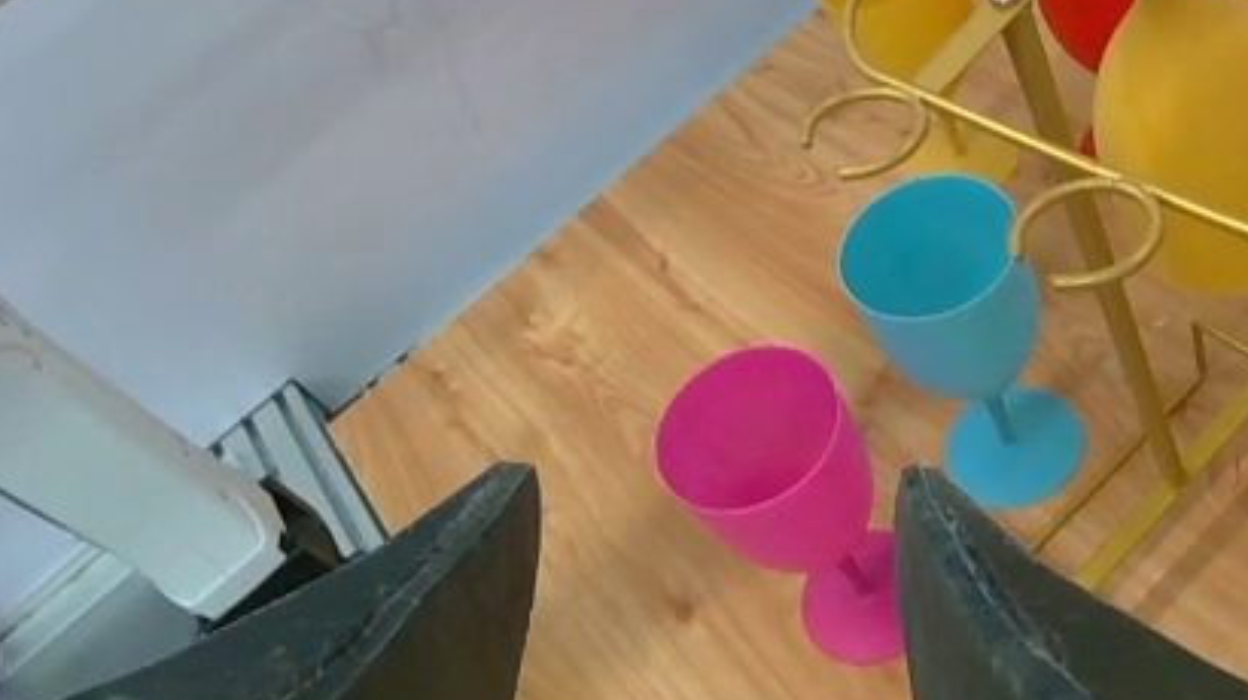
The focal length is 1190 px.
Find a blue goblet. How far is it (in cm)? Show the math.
Position in the image: (960, 351)
Edges: (895, 364), (1041, 320)
Size in pixels = √((1041 - 895)² + (364 - 320)²) = 152 px
True size ≈ 6.7 cm
Depth = focal length × true size / size in pixels = 1190 × 6.7 / 152 = 52.5 cm
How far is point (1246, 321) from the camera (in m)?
0.624
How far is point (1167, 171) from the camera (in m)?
0.389
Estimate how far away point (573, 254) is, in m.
0.878
